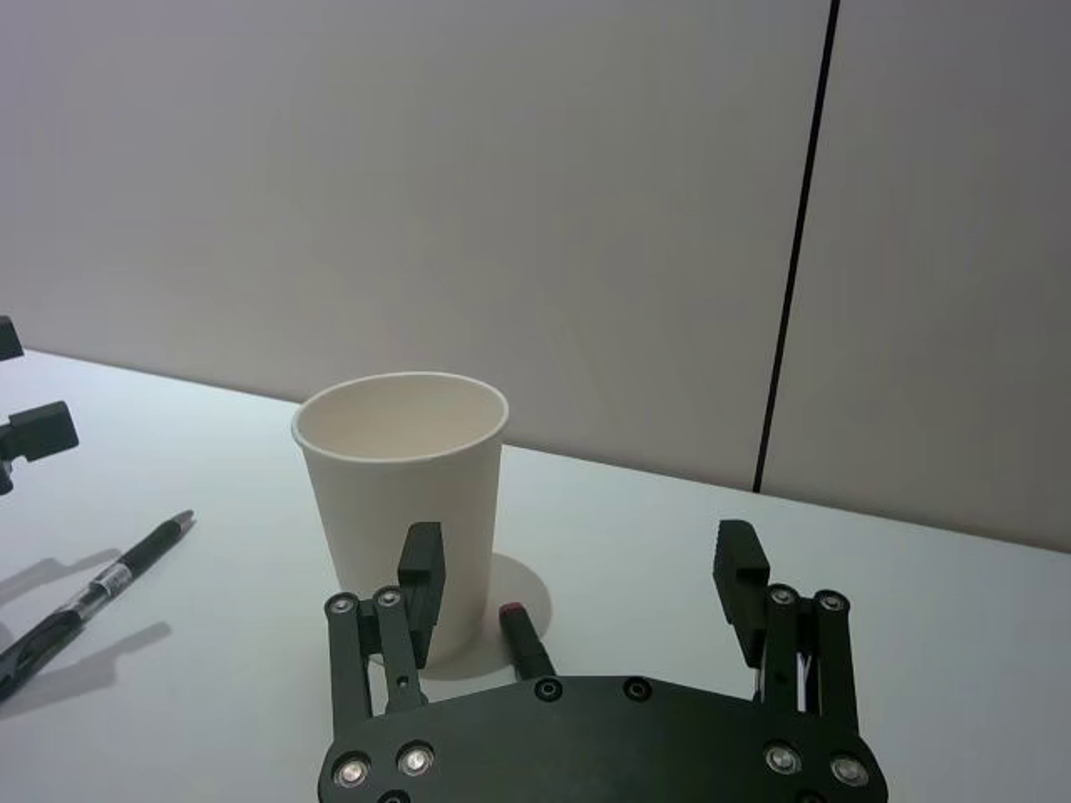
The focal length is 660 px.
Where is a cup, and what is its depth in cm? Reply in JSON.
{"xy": [385, 430], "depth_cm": 31.2}
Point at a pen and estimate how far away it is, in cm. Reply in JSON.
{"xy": [176, 526], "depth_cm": 37.3}
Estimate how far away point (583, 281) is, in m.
0.427
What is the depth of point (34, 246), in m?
0.606
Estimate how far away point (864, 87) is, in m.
0.331
